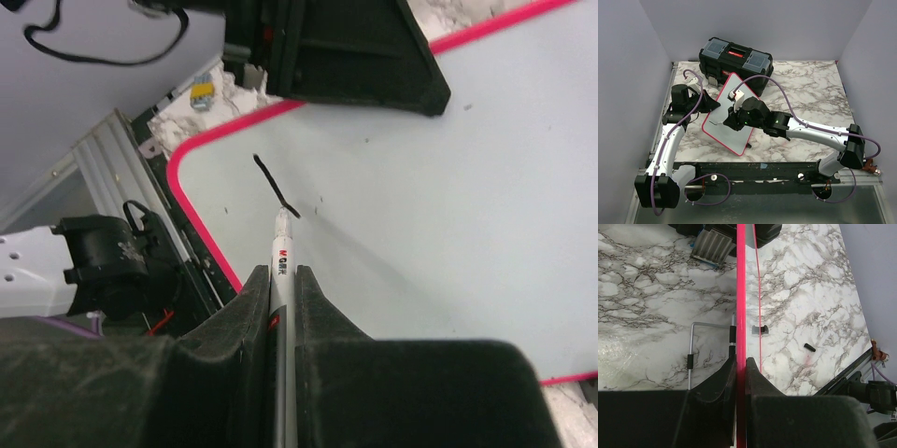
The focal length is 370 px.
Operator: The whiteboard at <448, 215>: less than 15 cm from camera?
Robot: No.
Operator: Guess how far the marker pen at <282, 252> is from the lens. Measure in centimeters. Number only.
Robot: 14.8
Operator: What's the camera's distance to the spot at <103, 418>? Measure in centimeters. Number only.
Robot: 3.1
